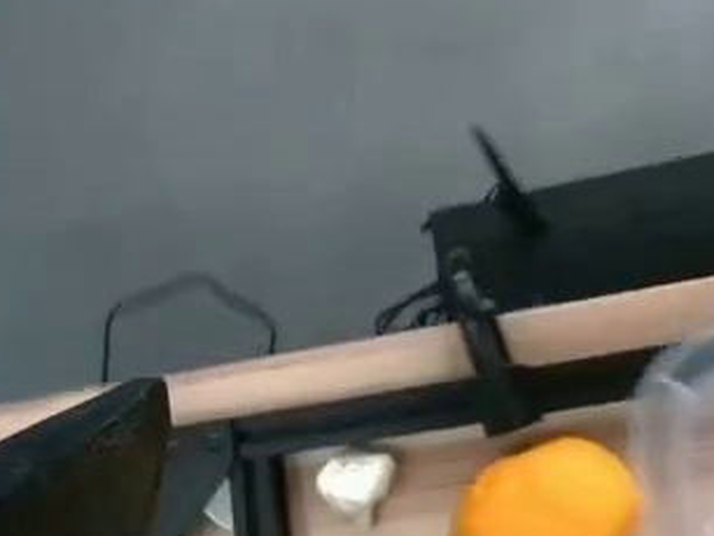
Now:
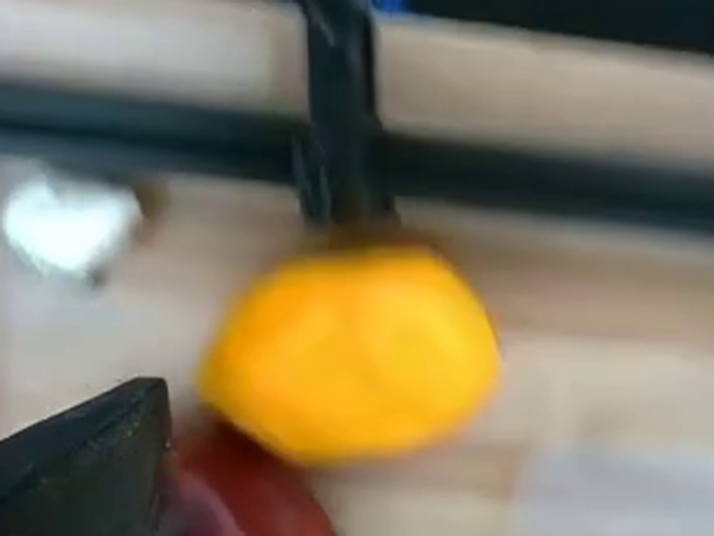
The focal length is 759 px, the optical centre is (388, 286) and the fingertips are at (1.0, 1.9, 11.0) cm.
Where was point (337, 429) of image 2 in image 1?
out of view
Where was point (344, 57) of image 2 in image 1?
[481, 335]
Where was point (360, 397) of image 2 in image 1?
[551, 525]
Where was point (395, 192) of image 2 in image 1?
[537, 402]
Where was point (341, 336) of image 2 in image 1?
[527, 488]
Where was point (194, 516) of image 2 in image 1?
out of view
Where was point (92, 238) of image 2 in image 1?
[369, 482]
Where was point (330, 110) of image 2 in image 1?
[481, 364]
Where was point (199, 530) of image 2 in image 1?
out of view
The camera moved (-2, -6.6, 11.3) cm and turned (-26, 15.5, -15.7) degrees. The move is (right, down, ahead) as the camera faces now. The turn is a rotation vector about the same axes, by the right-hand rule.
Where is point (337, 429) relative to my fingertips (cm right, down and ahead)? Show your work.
Same point in image 1: out of view, so can't triangulate
Depth by eye ≈ 17.9 cm
Right of the camera = (x - centre x) · depth / focal length = (337 - 388) · 17.9 / 759 = -1.2 cm
Down from the camera = (y - centre y) · depth / focal length = (429 - 286) · 17.9 / 759 = 3.4 cm
From the fingertips = (right, down, depth) - fingertips = (-1.2, 3.4, 17.9) - (1.0, 1.9, 11.0) = (-2.2, 1.5, 6.9) cm
Between the fingers? no
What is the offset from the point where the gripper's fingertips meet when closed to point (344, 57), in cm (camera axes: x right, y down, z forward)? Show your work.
Same point in image 1: (481, 335)
Lens distortion: small
With the camera's turn undone = (481, 335) rotated by (26, -15.5, 15.7) degrees = (305, -27)
Disparity in y = -27 - 57 = -84 px
Pixels from centre = -27 - 286 = -313 px
Depth = (focal length · move down - pixels from centre · move ahead) / disparity = (759 · (-6.6) - (-313) · 11.3) / (-84) = (-5009.4 - (-3536.9)) / (-84) = -1472.5 / (-84) = 17.5 cm
Right of the camera = (x - centre x) · depth / focal length = (344 - 388) · 17.5 / 759 = -1.0 cm
Down from the camera = (y - centre y) · depth / focal length = (57 - 286) · 17.5 / 759 = -5.3 cm
From the fingertips = (right, down, depth) - fingertips = (-1.0, -5.3, 17.5) - (1.0, 1.9, 11.0) = (-2.0, -7.2, 6.5) cm
Between the fingers? no
